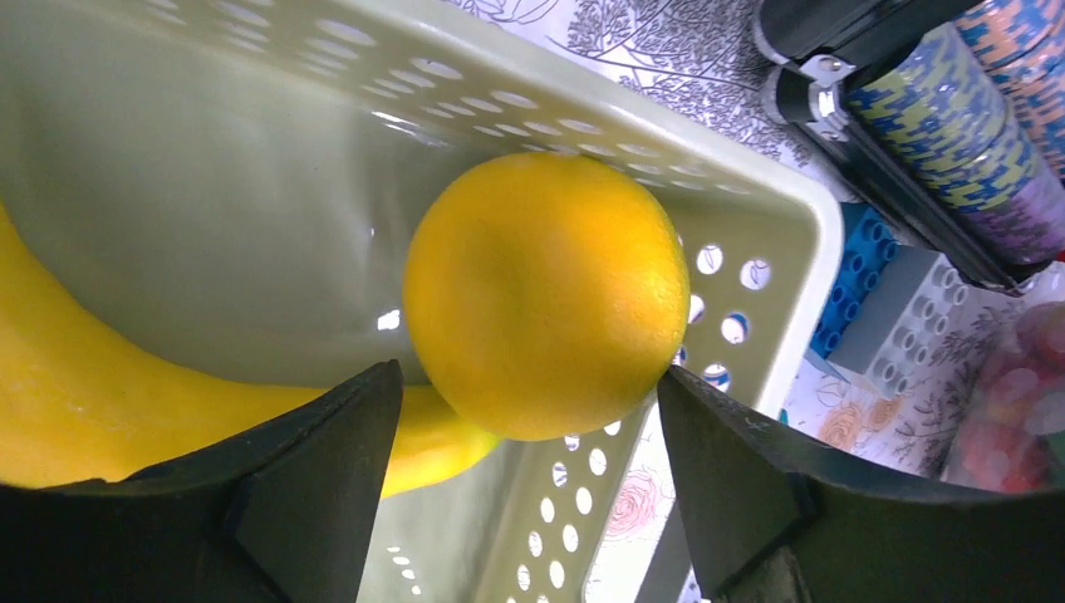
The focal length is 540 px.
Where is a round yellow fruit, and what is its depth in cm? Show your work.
Position in the image: (545, 279)
Edges: (519, 154), (573, 432)
Size in the image = √((573 − 519)² + (432 − 154)²) = 283 px
Real size ≈ 6.8 cm
Depth = focal length × real size / size in the image = 540 × 6.8 / 283 = 13.0 cm
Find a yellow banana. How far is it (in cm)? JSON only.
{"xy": [108, 411], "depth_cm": 11.3}
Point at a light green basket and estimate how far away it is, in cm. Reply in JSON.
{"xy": [241, 135], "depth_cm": 13.7}
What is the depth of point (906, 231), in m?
0.259
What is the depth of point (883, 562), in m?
0.055
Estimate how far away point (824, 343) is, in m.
0.239
